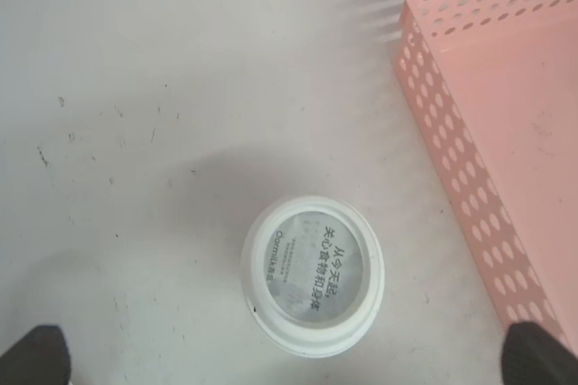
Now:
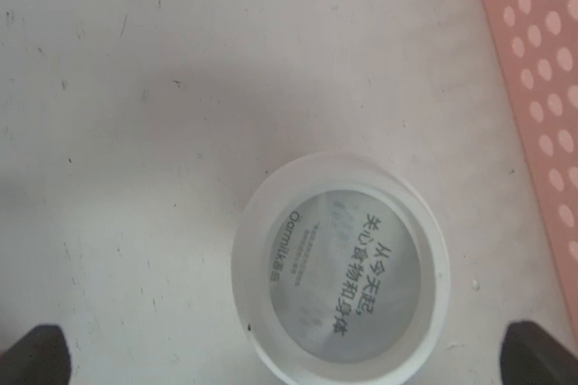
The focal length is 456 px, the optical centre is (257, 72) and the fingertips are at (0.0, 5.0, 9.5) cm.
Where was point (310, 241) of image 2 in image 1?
[290, 251]
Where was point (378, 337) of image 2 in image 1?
[339, 305]
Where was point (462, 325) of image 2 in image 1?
[418, 331]
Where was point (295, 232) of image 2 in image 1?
[280, 245]
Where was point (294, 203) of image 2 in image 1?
[277, 225]
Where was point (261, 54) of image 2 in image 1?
[251, 145]
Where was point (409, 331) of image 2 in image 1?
[359, 302]
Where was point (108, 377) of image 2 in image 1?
out of view
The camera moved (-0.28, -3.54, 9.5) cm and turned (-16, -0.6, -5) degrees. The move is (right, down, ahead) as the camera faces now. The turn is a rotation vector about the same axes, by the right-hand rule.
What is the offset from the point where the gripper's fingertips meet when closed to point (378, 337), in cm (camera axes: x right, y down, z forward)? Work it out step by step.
In image 1: (339, 305)
Lens distortion: small
Corrected for the turn = (339, 305) rotated by (16, 0.6, 5) degrees = (322, 167)
Parallax in y = 167 - 337 = -170 px
Pixels from centre = 167 - 72 = 95 px
Depth = (focal length * move down - pixels from centre * move ahead) / parallax = (456 * (-3.54) - 95 * 9.5) / (-170) = (-1614.24 - 902.5) / (-170) = -2516.74 / (-170) = 14.8 cm
Right of the camera ≈ 3.9 cm
Down from the camera ≈ 8.0 cm
From the fingertips = (right, down, depth) - fingertips = (3.9, 8.0, 14.8) - (0.0, 5.0, 9.5) = (3.9, 3.0, 5.3) cm
Between the fingers? no
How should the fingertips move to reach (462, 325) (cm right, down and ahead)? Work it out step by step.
In image 1: (418, 331)
Lens distortion: small
Corrected for the turn = (418, 331) rotated by (16, 0.6, 5) degrees = (390, 194)
Parallax in y = 194 - 325 = -131 px
Pixels from centre = 194 - 72 = 122 px
Depth = (focal length * move down - pixels from centre * move ahead) / parallax = (456 * (-3.54) - 122 * 9.5) / (-131) = (-1614.24 - 1159) / (-131) = -2773.24 / (-131) = 21.2 cm
Right of the camera ≈ 9.4 cm
Down from the camera ≈ 11.0 cm
From the fingertips = (right, down, depth) - fingertips = (9.4, 11.0, 21.2) - (0.0, 5.0, 9.5) = (9.4, 6.0, 11.7) cm
Between the fingers? no
